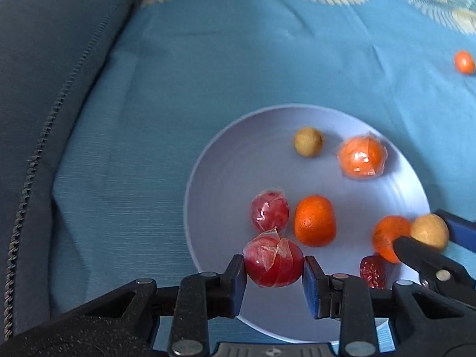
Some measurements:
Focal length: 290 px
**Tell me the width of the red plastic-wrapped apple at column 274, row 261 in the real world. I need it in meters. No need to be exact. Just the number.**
0.03

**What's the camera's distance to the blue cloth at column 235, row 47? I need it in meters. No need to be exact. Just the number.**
0.32

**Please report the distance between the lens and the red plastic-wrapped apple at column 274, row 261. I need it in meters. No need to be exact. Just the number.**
0.14

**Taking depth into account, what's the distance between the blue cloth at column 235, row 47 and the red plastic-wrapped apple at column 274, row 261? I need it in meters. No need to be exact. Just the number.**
0.28

